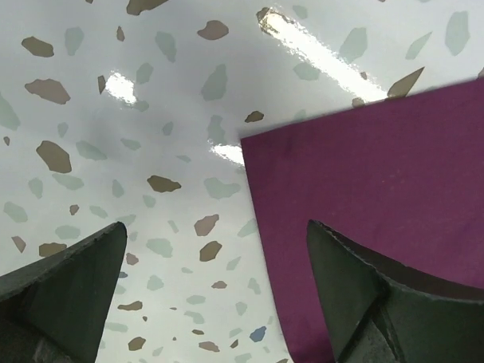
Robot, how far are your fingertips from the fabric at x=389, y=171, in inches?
About 4.5 in from the fabric at x=389, y=171.
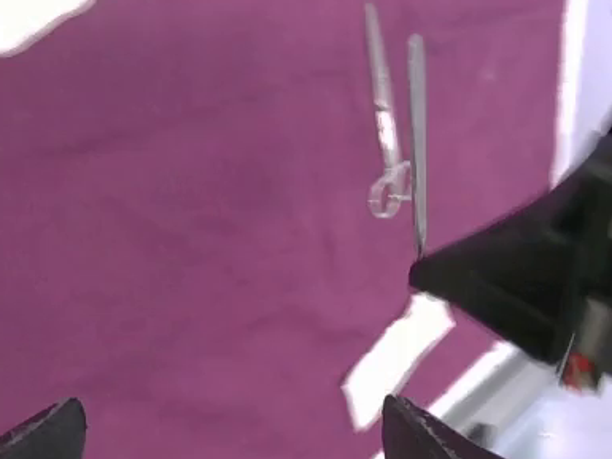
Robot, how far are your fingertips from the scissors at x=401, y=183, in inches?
About 12.5 in from the scissors at x=401, y=183.
